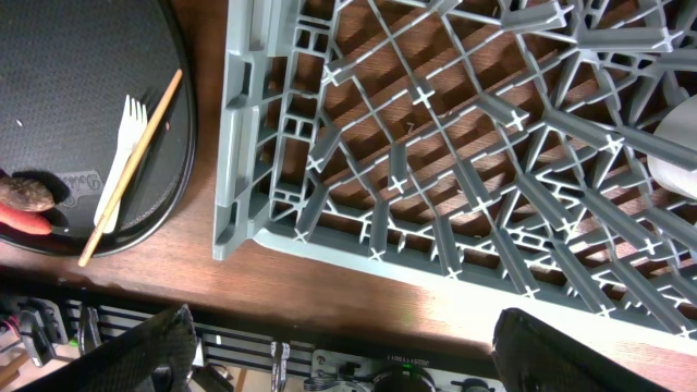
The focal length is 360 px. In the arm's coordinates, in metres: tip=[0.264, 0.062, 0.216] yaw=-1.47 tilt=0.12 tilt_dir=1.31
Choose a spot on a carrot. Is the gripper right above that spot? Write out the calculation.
Carrot: at (27, 222)
Spot straight below the gripper: (377, 138)
Error right in the image ≈ -0.359 m
Error up in the image ≈ -0.094 m
Image right, in the arm's axes = (cos(yaw), sin(yaw)) = (cos(-1.47), sin(-1.47)) = (0.101, -0.995)
Image up, in the arm's axes = (-sin(yaw), cos(yaw)) = (0.995, 0.101)
Move = error right × image right + error up × image up = -0.359 × (0.101, -0.995) + (-0.094) × (0.995, 0.101) = (-0.130, 0.348) m
Target = tip + move = (0.264, 0.062) + (-0.130, 0.348) = (0.134, 0.410) m
Distance to move = √((-0.130)² + 0.348²) = 0.371 m
Lined up (within 0.02 m)? 0.371 ≥ 0.02, so no
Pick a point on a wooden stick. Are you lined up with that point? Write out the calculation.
Wooden stick: at (138, 151)
Spot straight below the gripper: (377, 138)
Error right in the image ≈ -0.217 m
Error up in the image ≈ -0.015 m
Image right, in the arm's axes = (cos(yaw), sin(yaw)) = (cos(-1.47), sin(-1.47)) = (0.101, -0.995)
Image up, in the arm's axes = (-sin(yaw), cos(yaw)) = (0.995, 0.101)
Move = error right × image right + error up × image up = -0.217 × (0.101, -0.995) + (-0.015) × (0.995, 0.101) = (-0.037, 0.214) m
Target = tip + move = (0.264, 0.062) + (-0.037, 0.214) = (0.227, 0.276) m
Distance to move = √((-0.037)² + 0.214²) = 0.217 m
Lined up (within 0.02 m)? 0.217 ≥ 0.02, so no
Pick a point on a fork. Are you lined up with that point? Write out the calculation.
Fork: at (134, 119)
Spot straight below the gripper: (377, 138)
Error right in the image ≈ -0.223 m
Error up in the image ≈ 0.012 m
Image right, in the arm's axes = (cos(yaw), sin(yaw)) = (cos(-1.47), sin(-1.47)) = (0.101, -0.995)
Image up, in the arm's axes = (-sin(yaw), cos(yaw)) = (0.995, 0.101)
Move = error right × image right + error up × image up = -0.223 × (0.101, -0.995) + 0.012 × (0.995, 0.101) = (-0.011, 0.223) m
Target = tip + move = (0.264, 0.062) + (-0.011, 0.223) = (0.253, 0.285) m
Distance to move = √((-0.011)² + 0.223²) = 0.223 m
Lined up (within 0.02 m)? 0.223 ≥ 0.02, so no
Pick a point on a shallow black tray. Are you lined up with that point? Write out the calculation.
Shallow black tray: at (90, 50)
Spot straight below the gripper: (377, 138)
Error right in the image ≈ -0.250 m
Error up in the image ≈ 0.072 m
Image right, in the arm's axes = (cos(yaw), sin(yaw)) = (cos(-1.47), sin(-1.47)) = (0.101, -0.995)
Image up, in the arm's axes = (-sin(yaw), cos(yaw)) = (0.995, 0.101)
Move = error right × image right + error up × image up = -0.250 × (0.101, -0.995) + 0.072 × (0.995, 0.101) = (0.046, 0.256) m
Target = tip + move = (0.264, 0.062) + (0.046, 0.256) = (0.310, 0.318) m
Distance to move = √(0.046² + 0.256²) = 0.260 m
Lined up (within 0.02 m)? 0.260 ≥ 0.02, so no
